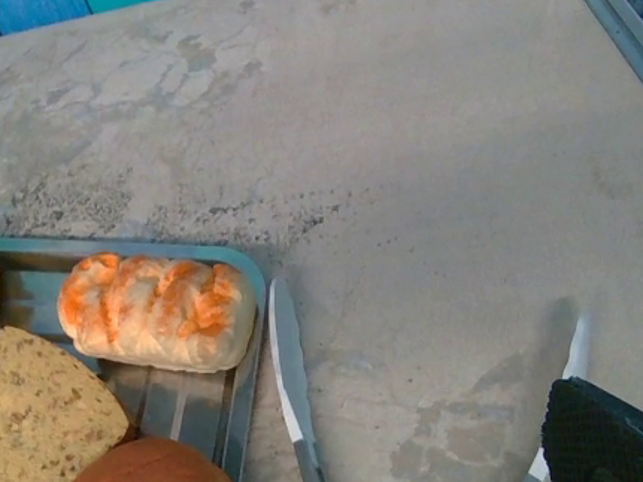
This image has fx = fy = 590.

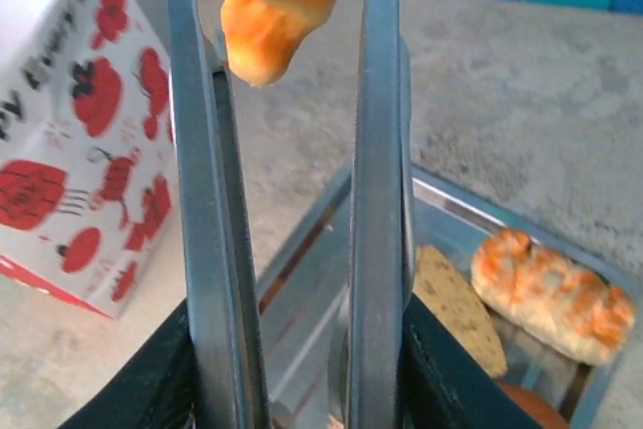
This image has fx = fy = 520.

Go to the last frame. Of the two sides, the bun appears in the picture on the right.
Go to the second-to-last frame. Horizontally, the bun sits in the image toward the left.
